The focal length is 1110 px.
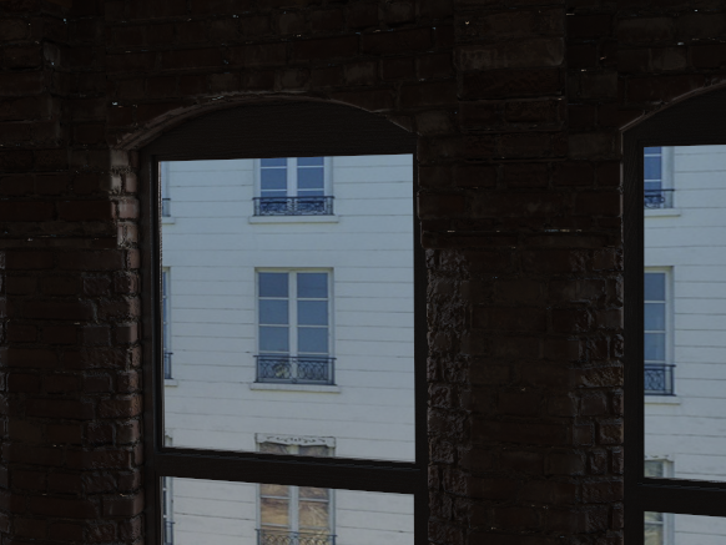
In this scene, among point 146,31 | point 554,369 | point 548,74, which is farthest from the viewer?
point 146,31

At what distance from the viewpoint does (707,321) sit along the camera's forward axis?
3.11 m

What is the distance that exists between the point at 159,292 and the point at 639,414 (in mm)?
1494

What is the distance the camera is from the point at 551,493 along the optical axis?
304cm

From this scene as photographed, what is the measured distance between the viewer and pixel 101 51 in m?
3.26

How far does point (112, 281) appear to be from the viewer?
3.39 meters

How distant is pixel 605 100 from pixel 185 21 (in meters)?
1.21

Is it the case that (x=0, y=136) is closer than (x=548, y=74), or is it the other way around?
(x=548, y=74)

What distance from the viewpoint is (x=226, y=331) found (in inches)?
136

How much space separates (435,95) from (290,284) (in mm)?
771

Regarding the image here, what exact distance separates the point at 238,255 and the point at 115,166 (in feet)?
1.54

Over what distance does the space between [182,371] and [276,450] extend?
39 centimetres

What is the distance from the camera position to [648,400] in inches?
124

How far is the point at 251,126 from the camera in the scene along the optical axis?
336cm

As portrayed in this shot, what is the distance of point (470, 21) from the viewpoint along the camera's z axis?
2815 mm

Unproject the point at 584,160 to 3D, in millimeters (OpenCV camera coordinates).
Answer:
(573, -293, 2932)

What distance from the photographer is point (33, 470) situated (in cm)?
344

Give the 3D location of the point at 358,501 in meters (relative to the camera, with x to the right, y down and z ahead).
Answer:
(-0.02, 0.69, 3.36)

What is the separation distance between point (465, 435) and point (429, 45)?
3.53 feet

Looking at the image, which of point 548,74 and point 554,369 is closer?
point 548,74

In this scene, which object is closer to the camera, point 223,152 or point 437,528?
point 437,528

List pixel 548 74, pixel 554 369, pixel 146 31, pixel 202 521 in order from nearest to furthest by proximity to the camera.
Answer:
1. pixel 548 74
2. pixel 554 369
3. pixel 146 31
4. pixel 202 521

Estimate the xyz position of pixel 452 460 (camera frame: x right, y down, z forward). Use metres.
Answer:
(0.25, 0.53, 3.14)
